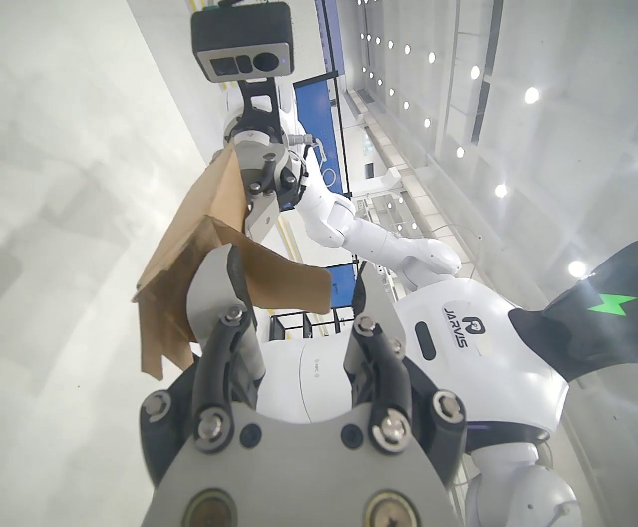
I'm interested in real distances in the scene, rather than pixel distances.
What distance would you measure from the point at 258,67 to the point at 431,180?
640.9cm

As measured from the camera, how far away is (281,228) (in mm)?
3917

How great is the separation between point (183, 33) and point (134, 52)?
2067mm

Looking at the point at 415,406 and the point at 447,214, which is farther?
the point at 447,214

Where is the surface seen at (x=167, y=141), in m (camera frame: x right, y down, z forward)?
(-0.295, -0.271, 0.496)

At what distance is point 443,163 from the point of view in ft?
16.688

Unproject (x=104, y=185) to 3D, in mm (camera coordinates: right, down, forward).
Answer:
(-295, -121, 335)

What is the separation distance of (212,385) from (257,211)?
0.135 meters

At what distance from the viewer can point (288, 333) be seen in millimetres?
3054

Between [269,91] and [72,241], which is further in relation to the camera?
[72,241]

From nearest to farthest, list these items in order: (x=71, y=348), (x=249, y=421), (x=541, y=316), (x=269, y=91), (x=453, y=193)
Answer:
(x=249, y=421) → (x=269, y=91) → (x=71, y=348) → (x=541, y=316) → (x=453, y=193)

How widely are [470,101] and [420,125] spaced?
1.470m

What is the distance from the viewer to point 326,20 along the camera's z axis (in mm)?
2169

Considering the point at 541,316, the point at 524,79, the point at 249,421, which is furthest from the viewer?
the point at 524,79

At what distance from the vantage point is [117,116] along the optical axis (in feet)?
1.212

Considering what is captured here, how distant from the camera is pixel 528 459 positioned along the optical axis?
1.001ft

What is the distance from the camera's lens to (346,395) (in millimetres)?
451

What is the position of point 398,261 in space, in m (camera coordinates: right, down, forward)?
(0.244, -0.016, 0.614)

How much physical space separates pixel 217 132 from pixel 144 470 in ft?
7.958

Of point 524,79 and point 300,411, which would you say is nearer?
point 300,411

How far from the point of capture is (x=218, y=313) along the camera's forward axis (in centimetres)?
9.3

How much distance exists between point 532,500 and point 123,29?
0.971 m

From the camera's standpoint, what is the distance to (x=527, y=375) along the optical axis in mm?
335
